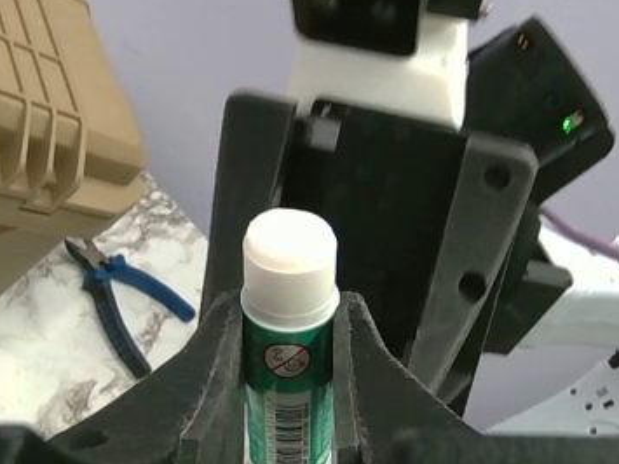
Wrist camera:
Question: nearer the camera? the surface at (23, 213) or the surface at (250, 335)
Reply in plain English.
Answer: Should be the surface at (250, 335).

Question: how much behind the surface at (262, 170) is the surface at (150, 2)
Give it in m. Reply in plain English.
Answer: It's 0.599 m deeper.

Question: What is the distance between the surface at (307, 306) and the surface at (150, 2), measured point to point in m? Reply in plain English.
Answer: Looks like 0.767 m.

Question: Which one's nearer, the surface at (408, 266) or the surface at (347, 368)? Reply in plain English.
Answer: The surface at (347, 368) is in front.

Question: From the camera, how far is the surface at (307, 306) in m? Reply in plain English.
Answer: The surface at (307, 306) sits about 0.124 m away.

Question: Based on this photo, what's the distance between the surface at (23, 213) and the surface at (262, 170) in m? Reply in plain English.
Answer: ~0.229 m

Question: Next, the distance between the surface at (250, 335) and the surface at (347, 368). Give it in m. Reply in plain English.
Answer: Roughly 0.033 m.

